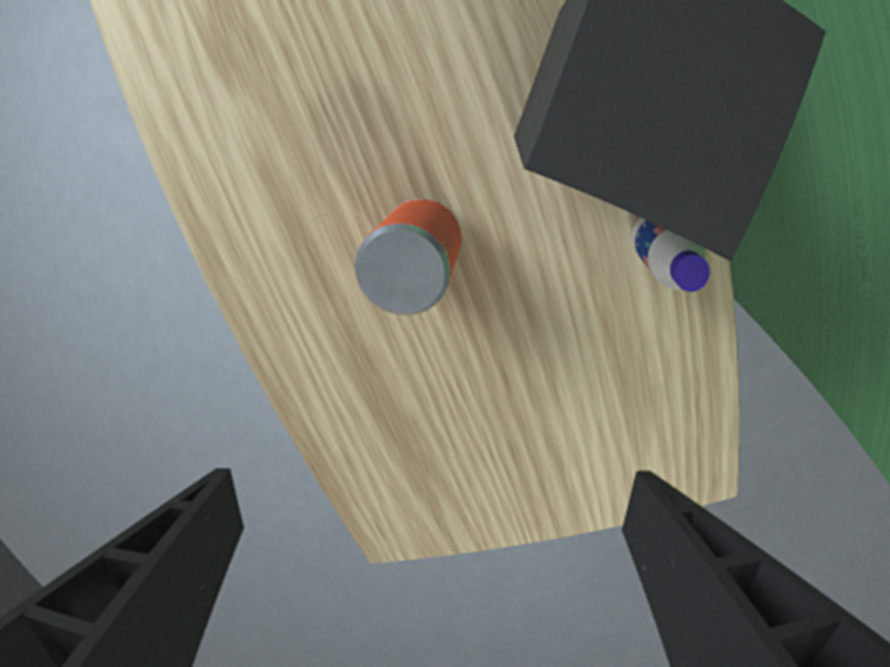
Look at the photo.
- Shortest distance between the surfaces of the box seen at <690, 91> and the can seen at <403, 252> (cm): 8.9 cm
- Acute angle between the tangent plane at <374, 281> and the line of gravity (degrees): 90°
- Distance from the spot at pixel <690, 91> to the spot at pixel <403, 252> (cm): 23.6 cm
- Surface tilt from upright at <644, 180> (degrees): 90°
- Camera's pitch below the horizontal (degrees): 63°
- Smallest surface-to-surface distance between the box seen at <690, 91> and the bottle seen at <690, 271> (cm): 4.0 cm
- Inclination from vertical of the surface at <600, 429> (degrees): 90°
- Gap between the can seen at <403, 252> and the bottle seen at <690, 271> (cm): 16.1 cm
